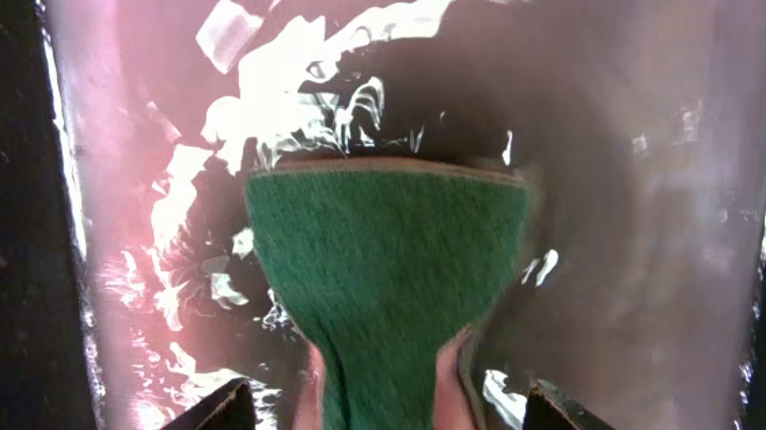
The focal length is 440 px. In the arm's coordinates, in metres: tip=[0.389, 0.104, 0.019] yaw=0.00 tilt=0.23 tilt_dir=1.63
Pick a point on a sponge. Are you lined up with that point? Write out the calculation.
Sponge: at (385, 271)
Where the gripper would land: (386, 403)
Gap right in the image ~ 0.000 m
Gap up in the image ~ 0.030 m
Image right, in the arm's axes = (cos(yaw), sin(yaw)) = (cos(0.00), sin(0.00)) = (1.000, 0.000)
Image up, in the arm's axes = (-sin(yaw), cos(yaw)) = (0.000, 1.000)
Move = gap right * image right + gap up * image up = 0.000 * (1.000, 0.000) + 0.030 * (0.000, 1.000) = (0.000, 0.030) m
New position = tip + move = (0.389, 0.104) + (0.000, 0.030) = (0.389, 0.134) m
Length of the move = sqrt(0.000**2 + 0.030**2) = 0.030 m
Lined up (within 0.02 m)? 0.030 >= 0.02, so no
